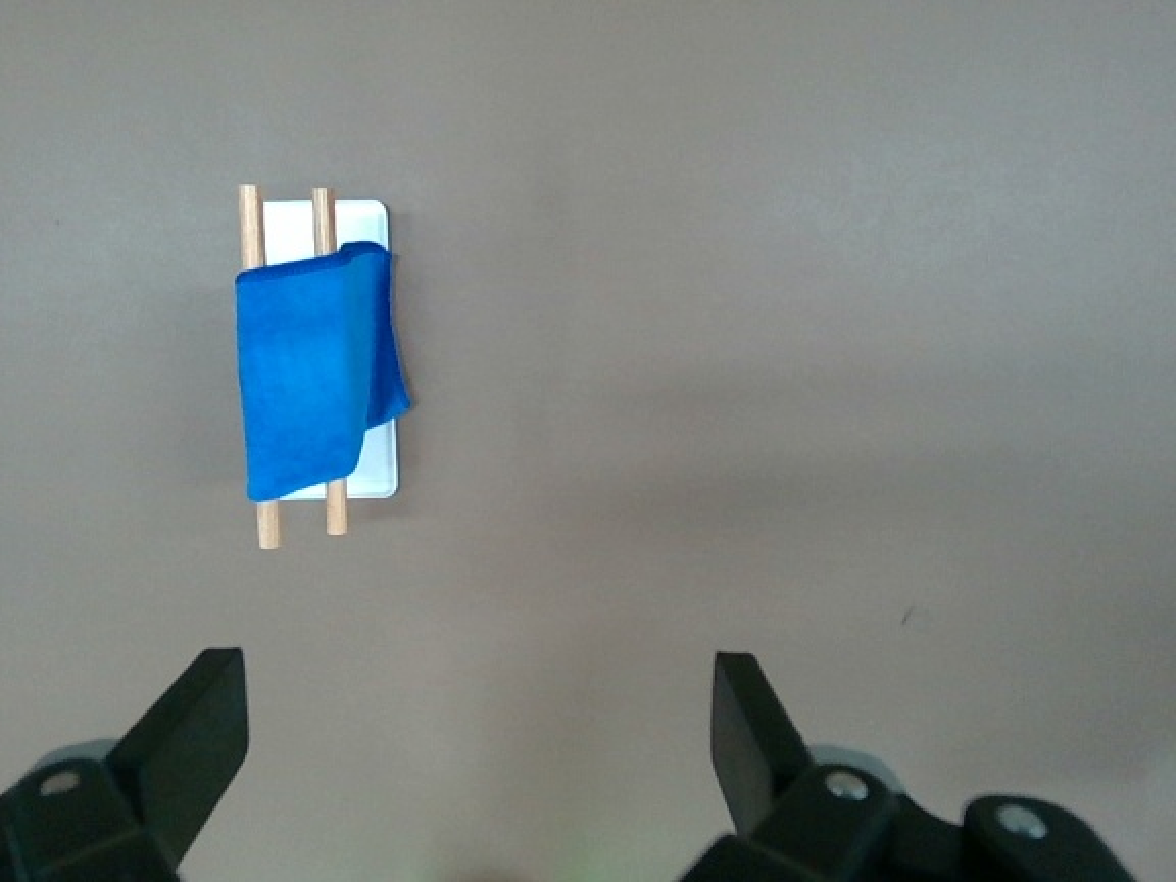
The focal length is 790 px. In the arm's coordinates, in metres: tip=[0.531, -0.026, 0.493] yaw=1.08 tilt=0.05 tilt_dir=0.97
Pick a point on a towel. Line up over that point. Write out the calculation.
Towel: at (321, 376)
Going straight down, the gripper lands at: (490, 421)
Gap right in the image: about -0.111 m
Gap up in the image: about 0.046 m
Image right, in the arm's axes = (cos(yaw), sin(yaw)) = (cos(1.08), sin(1.08)) = (0.471, 0.882)
Image up, in the arm's axes = (-sin(yaw), cos(yaw)) = (-0.882, 0.471)
Move = gap right * image right + gap up * image up = -0.111 * (0.471, 0.882) + 0.046 * (-0.882, 0.471) = (-0.093, -0.076) m
Goal = tip + move = (0.531, -0.026) + (-0.093, -0.076) = (0.438, -0.102) m
Distance to move = sqrt((-0.093)^2 + (-0.076)^2) = 0.120 m
Lined up before the move (within 0.02 m)? 0.120 >= 0.02, so no
